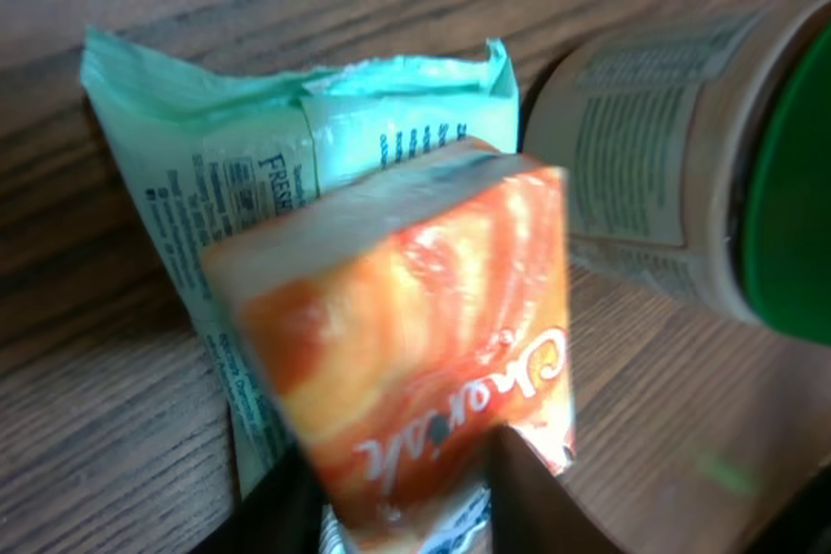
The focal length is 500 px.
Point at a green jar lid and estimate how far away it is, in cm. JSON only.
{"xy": [816, 254], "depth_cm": 8.1}
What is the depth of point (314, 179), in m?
0.083
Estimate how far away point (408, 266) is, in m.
0.070
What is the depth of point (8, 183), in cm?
8.7
